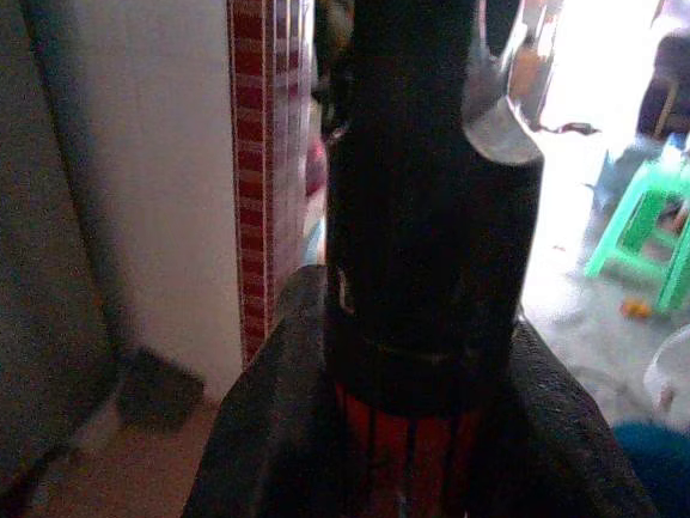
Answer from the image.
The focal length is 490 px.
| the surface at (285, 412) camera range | 0.061 metres |
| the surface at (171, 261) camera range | 0.925 metres |
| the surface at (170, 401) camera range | 0.998 metres |
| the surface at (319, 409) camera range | 0.062 metres |
